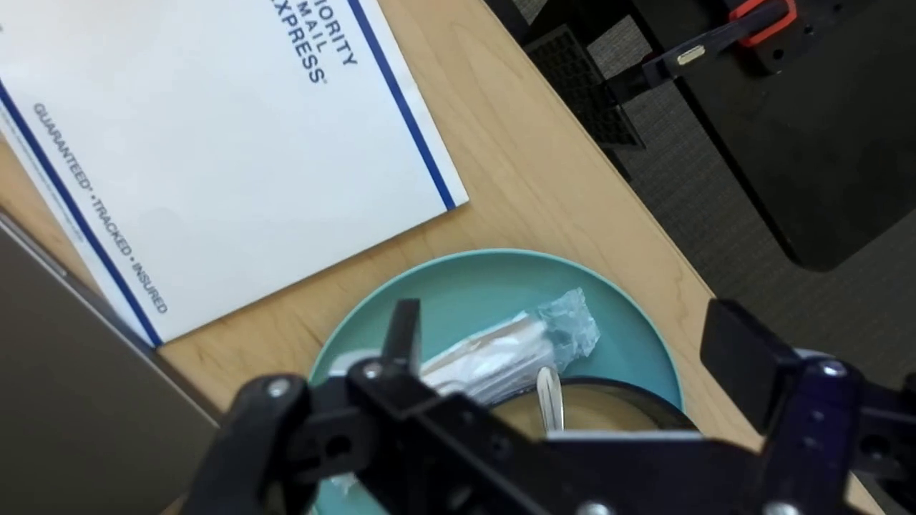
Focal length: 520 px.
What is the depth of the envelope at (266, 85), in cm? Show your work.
Physical size ≈ 23.3 cm
Edge pixels: (40, 191), (389, 28)
Apparent size = √((389 - 40)² + (191 - 28)²) = 385 px
Distance = focal length × physical size / apparent size = 520 × 23.3 / 385 = 31.5 cm
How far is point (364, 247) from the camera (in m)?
0.337
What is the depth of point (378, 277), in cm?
34.7
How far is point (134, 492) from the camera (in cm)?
35.1
